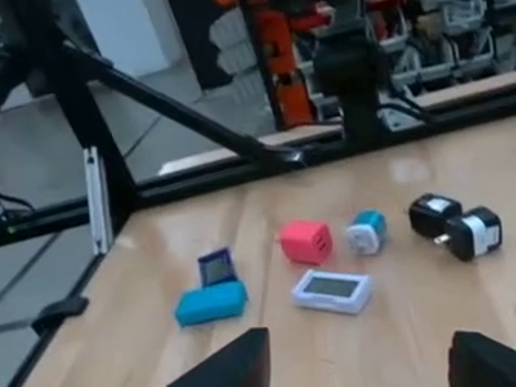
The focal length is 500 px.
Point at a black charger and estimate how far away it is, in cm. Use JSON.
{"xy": [472, 237], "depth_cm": 40.9}
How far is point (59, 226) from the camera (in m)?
0.754
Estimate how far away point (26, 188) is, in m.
3.386
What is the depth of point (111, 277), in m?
0.582
